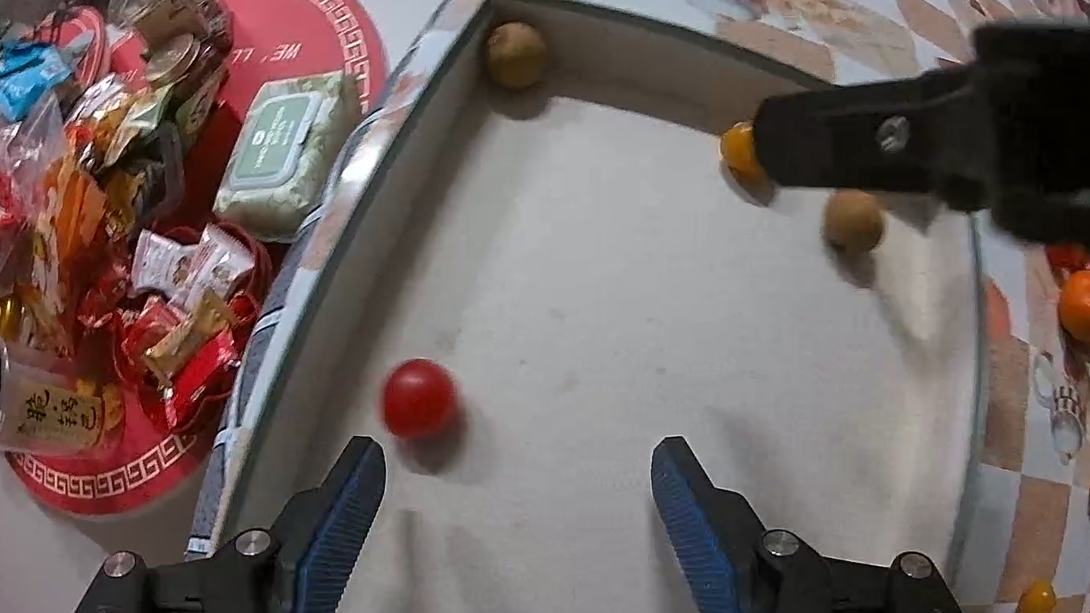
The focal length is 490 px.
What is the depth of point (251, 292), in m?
0.336
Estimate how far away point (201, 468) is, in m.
0.345
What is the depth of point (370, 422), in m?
0.147
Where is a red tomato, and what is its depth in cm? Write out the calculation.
Pixel: (422, 399)
Edges: (419, 358), (419, 436)
Size in the image = 436 - 358 = 78 px
Actual size ≈ 2.1 cm
Depth = focal length * actual size / size in the image = 490 * 2.1 / 78 = 13.2 cm
